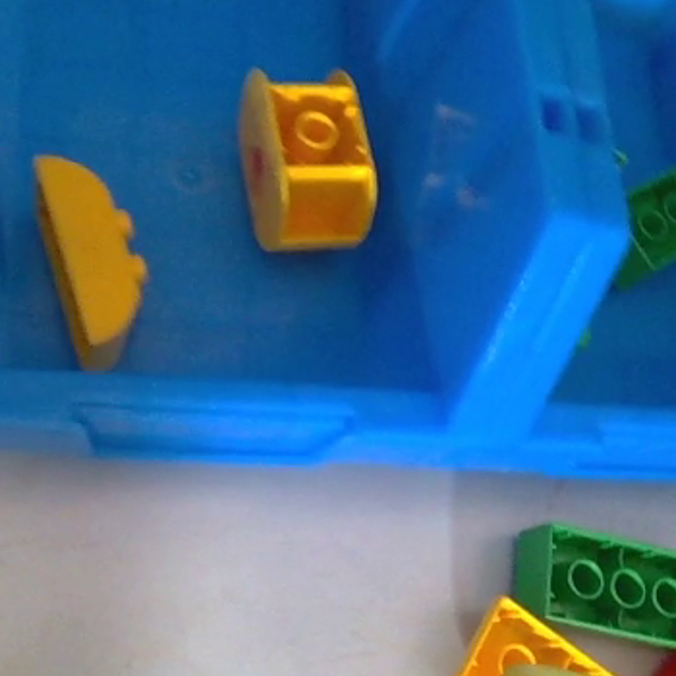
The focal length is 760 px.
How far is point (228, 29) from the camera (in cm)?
30.1
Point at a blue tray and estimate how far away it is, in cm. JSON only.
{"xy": [418, 346], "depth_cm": 23.3}
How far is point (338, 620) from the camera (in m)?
0.249
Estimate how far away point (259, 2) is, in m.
0.308
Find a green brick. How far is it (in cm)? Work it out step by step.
Position in the image: (580, 578)
Endpoints: (607, 632), (627, 539)
Size in the image = sqrt((627 - 607)**2 + (632 - 539)**2) = 95 px
Actual size ~ 3.2 cm
Distance = focal length * actual size / size in the image = 760 * 3.2 / 95 = 25.6 cm
